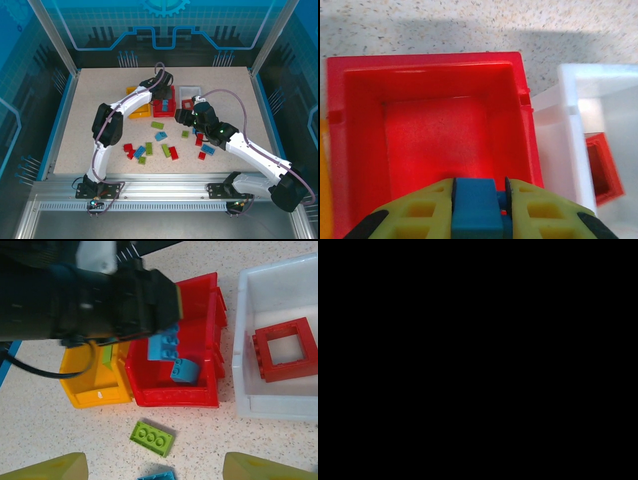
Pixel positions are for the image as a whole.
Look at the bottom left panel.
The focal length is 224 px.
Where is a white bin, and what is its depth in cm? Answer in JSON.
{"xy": [242, 327], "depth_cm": 25.1}
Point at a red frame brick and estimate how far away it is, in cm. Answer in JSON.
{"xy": [285, 349], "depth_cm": 29.3}
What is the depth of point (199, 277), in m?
0.317
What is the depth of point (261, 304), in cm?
31.7
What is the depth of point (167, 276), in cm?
48.0
